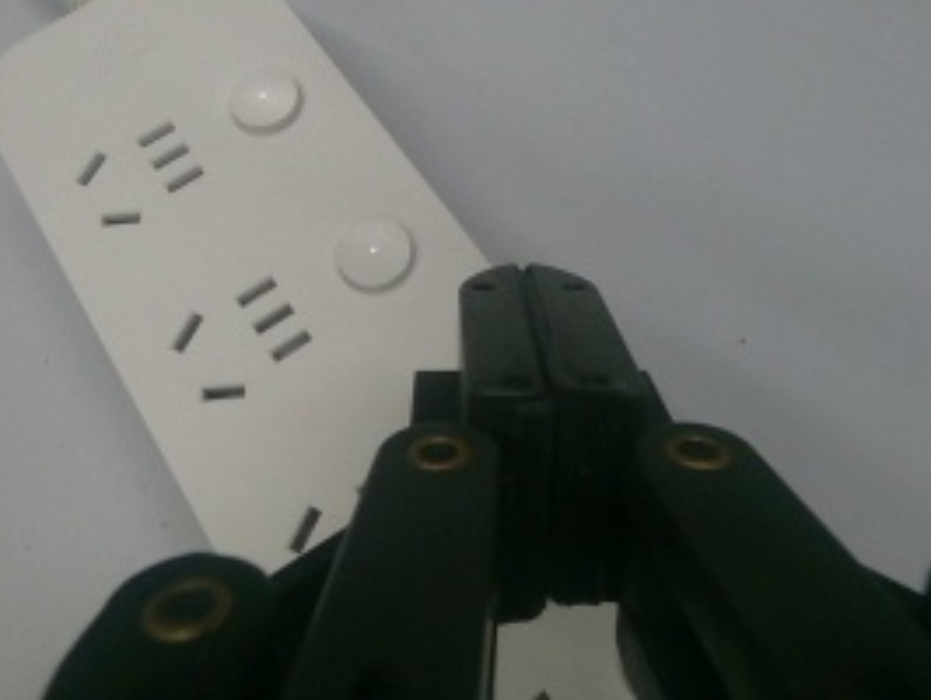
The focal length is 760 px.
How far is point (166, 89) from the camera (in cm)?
15.6
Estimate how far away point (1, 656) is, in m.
0.14
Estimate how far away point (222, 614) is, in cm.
5.5
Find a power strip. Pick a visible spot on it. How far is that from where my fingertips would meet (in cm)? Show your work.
Where the fingertips would meet: at (500, 324), depth ≈ 11.2 cm
Power strip: at (267, 253), depth ≈ 14.1 cm
Ahead = object depth - fingertip depth = 14.1 - 11.2 = 2.9 cm
Right of the fingertips ≈ -4.1 cm
Down from the fingertips ≈ -1.1 cm
Distance = √(ahead² + right² + down²) = √(2.9² + (-4.1)² + (-1.1)²) = 5.1 cm
